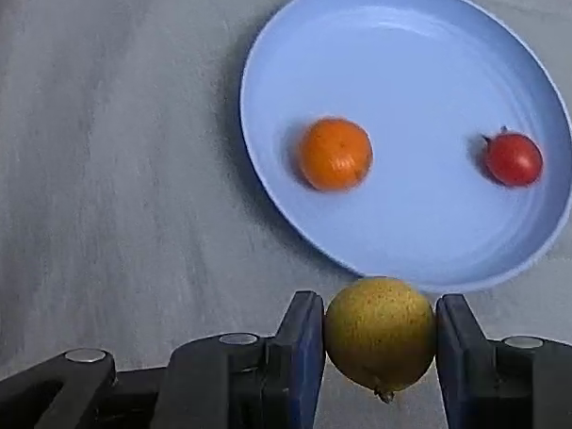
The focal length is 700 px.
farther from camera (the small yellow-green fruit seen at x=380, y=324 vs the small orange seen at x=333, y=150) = small orange
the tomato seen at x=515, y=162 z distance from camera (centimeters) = 38.9
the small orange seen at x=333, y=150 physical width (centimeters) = 3.7
